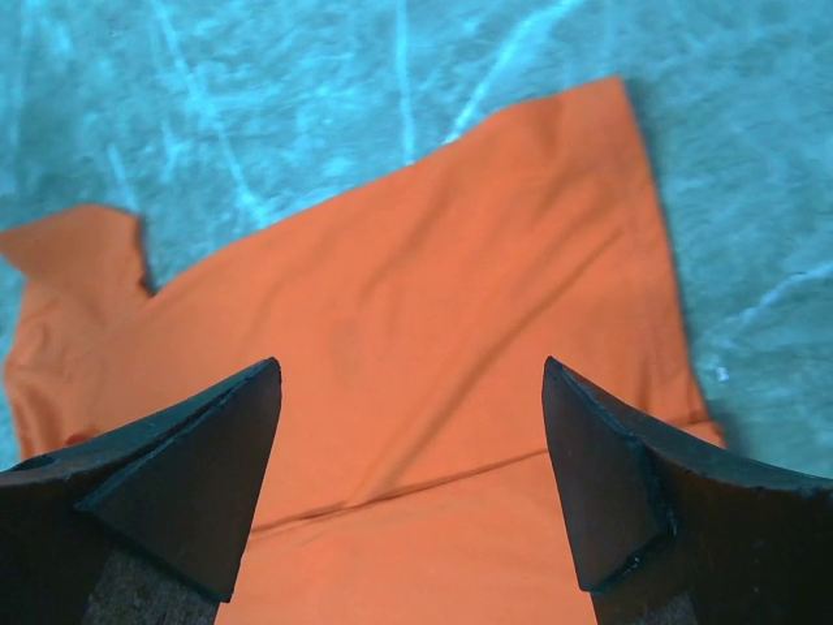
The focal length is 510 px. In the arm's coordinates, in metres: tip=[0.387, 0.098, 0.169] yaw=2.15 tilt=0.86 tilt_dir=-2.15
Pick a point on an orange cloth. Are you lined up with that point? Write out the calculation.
Orange cloth: pixel (411, 302)
Where the gripper would land if lowered vertically: (535, 316)
Gap right in the picture ≈ -0.075 m
Gap up in the picture ≈ 0.005 m
Picture right, in the arm's axes = (cos(yaw), sin(yaw)) = (cos(2.15), sin(2.15)) = (-0.547, 0.837)
Picture up, in the arm's axes = (-sin(yaw), cos(yaw)) = (-0.837, -0.547)
Move = gap right × picture right + gap up × picture up = -0.075 × (-0.547, 0.837) + 0.005 × (-0.837, -0.547) = (0.037, -0.066) m
New position = tip + move = (0.387, 0.098) + (0.037, -0.066) = (0.424, 0.032) m
Distance to move = √(0.037² + (-0.066)²) = 0.076 m
Lined up (within 0.02 m)? 0.076 ≥ 0.02, so no
